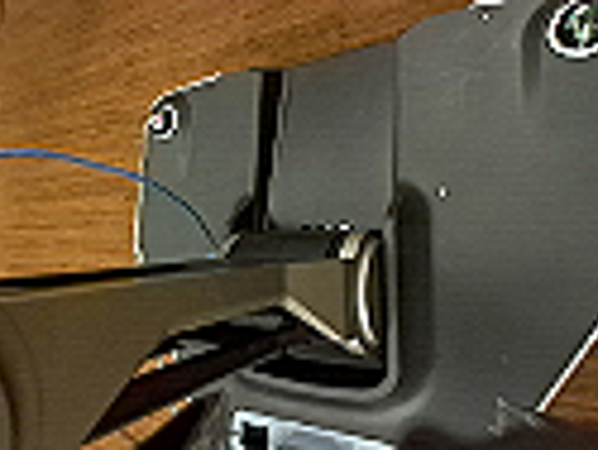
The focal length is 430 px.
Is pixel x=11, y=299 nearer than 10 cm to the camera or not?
No.
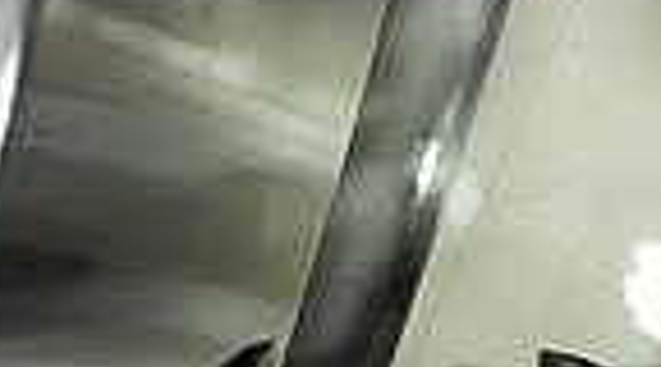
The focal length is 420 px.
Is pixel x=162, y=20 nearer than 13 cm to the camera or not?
No.
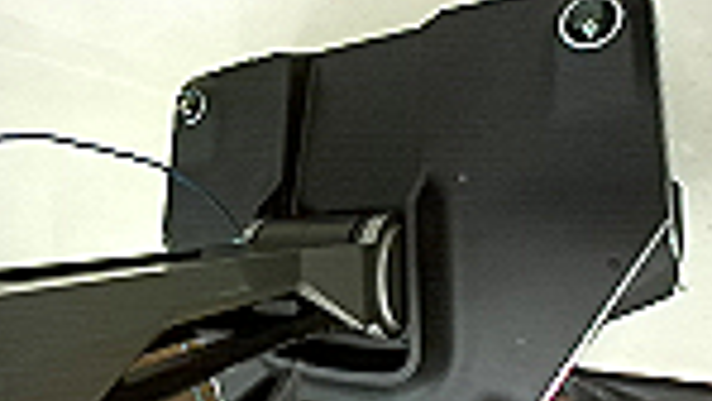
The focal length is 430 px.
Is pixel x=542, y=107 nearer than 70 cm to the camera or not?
Yes.
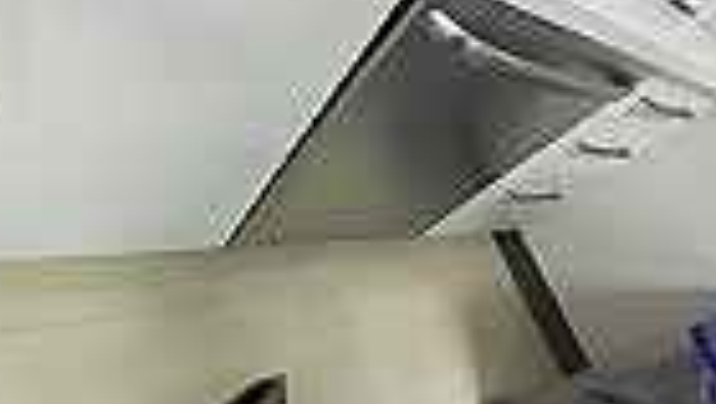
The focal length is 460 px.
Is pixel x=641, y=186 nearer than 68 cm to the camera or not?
No.
